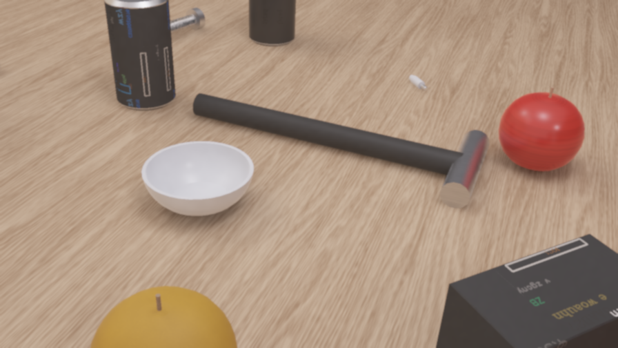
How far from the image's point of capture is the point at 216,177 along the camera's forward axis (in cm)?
58.7

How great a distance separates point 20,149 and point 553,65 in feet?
2.23

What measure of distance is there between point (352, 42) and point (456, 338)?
0.62m

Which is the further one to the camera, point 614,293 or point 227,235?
point 227,235

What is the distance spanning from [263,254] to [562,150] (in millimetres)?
300

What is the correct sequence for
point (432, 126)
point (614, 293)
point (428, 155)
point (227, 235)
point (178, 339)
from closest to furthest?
point (178, 339) < point (614, 293) < point (227, 235) < point (428, 155) < point (432, 126)

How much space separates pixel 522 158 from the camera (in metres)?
0.61

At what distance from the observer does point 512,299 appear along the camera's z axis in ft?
1.18

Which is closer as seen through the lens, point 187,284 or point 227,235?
point 187,284

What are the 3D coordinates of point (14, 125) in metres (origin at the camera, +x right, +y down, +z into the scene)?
(-0.309, -0.051, 0.669)

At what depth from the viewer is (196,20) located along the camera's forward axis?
925 millimetres

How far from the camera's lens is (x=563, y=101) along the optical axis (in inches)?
23.86

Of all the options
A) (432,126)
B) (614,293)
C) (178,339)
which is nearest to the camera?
(178,339)

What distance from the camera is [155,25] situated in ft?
2.18

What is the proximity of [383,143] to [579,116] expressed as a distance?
185 mm

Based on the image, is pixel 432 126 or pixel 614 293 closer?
pixel 614 293

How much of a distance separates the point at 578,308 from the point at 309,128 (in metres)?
0.35

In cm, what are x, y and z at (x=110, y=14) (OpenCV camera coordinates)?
(-20.4, -16.4, 65.6)

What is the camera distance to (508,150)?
621 mm

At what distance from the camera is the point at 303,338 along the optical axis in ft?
1.42

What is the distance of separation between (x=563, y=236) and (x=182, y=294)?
1.130 ft

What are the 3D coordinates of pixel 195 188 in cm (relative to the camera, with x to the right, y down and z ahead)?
(-10.3, 1.3, 57.6)

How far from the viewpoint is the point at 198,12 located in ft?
3.02
